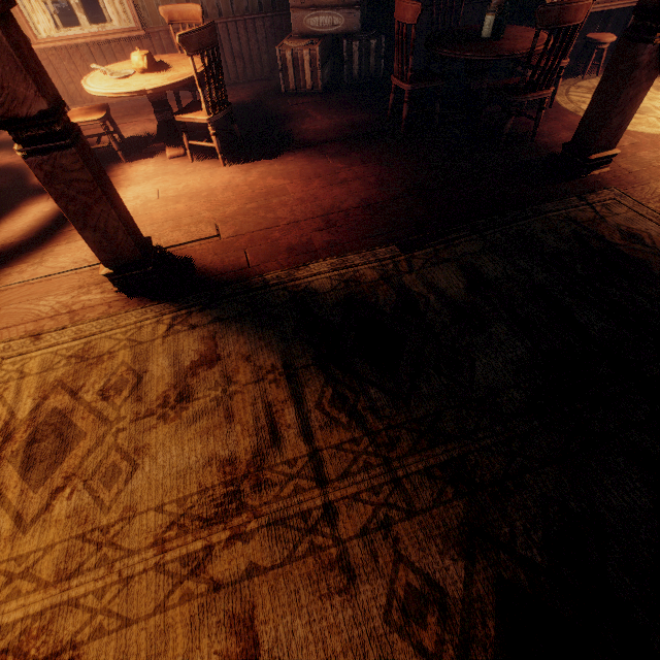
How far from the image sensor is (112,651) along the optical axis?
1316 mm

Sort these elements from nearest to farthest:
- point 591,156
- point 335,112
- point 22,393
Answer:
point 22,393 → point 591,156 → point 335,112

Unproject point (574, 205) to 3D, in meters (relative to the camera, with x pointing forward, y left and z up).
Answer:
(3.01, -2.23, 1.13)

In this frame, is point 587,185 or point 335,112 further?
point 335,112

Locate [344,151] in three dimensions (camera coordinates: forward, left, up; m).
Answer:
(4.04, -0.18, 2.19)

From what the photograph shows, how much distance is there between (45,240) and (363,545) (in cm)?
383

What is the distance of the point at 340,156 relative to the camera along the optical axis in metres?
3.96

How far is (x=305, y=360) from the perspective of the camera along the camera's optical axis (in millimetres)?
2117

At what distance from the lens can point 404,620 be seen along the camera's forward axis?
1.32 meters

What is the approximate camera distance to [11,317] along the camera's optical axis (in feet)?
8.43

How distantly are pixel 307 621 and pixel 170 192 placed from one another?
3.92 metres

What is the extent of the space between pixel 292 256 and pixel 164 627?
2.40 metres

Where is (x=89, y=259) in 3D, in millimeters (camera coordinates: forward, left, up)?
(2941, 2146, 630)

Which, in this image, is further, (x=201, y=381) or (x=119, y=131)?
(x=119, y=131)

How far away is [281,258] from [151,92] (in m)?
2.41

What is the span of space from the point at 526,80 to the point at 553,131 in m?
0.73

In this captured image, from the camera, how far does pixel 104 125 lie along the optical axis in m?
3.83

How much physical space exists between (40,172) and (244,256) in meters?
1.37

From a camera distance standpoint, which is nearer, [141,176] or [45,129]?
[45,129]

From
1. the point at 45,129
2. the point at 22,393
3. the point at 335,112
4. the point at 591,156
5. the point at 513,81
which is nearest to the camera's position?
the point at 45,129

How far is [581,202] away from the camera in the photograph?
3043mm

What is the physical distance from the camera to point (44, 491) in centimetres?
171

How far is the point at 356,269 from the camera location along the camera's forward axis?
2639 mm
